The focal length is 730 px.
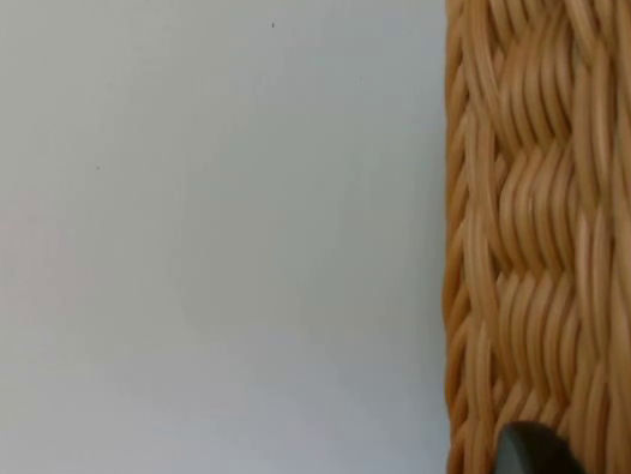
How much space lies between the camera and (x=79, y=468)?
0.691 feet

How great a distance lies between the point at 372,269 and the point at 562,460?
151mm

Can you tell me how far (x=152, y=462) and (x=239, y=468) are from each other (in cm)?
2.9

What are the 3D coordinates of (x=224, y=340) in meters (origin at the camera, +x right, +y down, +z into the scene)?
(-0.029, 0.033, 0.232)

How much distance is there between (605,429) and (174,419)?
144 millimetres

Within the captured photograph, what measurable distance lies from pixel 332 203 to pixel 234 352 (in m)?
0.06

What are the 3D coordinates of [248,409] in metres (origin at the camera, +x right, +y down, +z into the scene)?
(-0.021, 0.056, 0.236)

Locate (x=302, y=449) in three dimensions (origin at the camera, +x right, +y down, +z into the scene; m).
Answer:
(-0.004, 0.071, 0.245)

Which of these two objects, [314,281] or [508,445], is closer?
[508,445]

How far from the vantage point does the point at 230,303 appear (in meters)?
0.23

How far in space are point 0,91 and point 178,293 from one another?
0.07 metres

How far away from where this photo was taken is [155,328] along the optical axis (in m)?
0.22

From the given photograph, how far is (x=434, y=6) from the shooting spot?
0.26 meters

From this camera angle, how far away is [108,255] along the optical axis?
216mm

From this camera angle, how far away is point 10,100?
0.20 metres

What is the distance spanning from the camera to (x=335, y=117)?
0.25m

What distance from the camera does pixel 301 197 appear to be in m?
0.24

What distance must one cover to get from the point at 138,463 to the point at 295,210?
0.305ft

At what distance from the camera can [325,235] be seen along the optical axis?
0.814 feet

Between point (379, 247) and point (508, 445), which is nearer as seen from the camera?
point (508, 445)

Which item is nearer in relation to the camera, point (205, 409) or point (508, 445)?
point (508, 445)
